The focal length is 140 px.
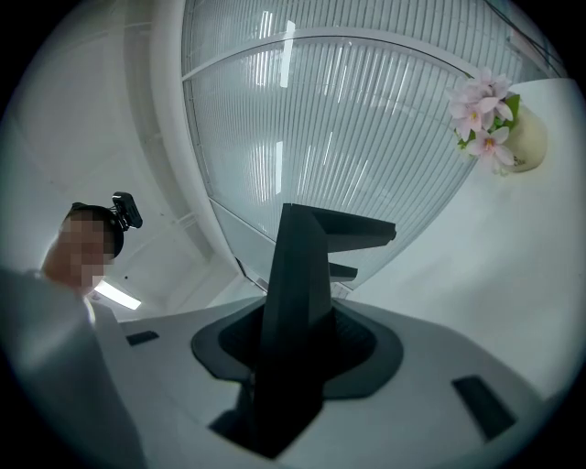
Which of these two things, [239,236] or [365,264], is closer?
[365,264]

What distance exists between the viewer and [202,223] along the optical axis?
1.96 m

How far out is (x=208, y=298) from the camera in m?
2.31

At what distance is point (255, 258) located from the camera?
4.501ft

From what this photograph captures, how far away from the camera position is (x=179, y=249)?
2.10 m

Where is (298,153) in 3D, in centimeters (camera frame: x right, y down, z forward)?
(1.4, -30.0, 50.5)

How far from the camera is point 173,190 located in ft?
5.51

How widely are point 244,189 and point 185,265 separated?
258.6 cm

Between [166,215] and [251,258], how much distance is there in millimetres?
1606

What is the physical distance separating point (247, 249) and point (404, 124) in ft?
4.65

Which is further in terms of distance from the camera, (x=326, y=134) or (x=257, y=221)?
(x=257, y=221)

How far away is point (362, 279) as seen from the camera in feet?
2.24

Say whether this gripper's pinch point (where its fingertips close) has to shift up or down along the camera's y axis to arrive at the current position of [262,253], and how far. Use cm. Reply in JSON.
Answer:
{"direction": "down", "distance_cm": 15.0}

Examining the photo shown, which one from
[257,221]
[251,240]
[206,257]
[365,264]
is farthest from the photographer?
[206,257]

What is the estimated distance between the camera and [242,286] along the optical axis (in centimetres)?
239.3

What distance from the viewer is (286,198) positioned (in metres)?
0.67

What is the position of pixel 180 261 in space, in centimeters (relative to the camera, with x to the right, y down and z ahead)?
(-219.0, 61.2, 221.1)

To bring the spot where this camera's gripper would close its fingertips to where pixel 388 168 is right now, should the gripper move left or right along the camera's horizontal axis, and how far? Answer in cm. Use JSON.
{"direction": "right", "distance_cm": 29.8}

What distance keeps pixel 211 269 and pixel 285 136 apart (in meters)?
3.09

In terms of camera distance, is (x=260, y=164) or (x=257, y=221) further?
(x=257, y=221)

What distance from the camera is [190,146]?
0.87 meters

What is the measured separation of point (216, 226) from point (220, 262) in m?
1.62

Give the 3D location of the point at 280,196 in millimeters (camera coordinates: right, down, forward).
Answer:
(-69, -169, 687)

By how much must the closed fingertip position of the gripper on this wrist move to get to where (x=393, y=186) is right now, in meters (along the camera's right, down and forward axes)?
(0.324, -0.193, 0.274)

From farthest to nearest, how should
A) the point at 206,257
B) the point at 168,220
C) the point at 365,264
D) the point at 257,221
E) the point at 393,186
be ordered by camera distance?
the point at 206,257 → the point at 168,220 → the point at 257,221 → the point at 365,264 → the point at 393,186

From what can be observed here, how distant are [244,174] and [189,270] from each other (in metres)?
2.85

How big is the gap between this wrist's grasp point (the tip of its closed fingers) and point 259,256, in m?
1.21
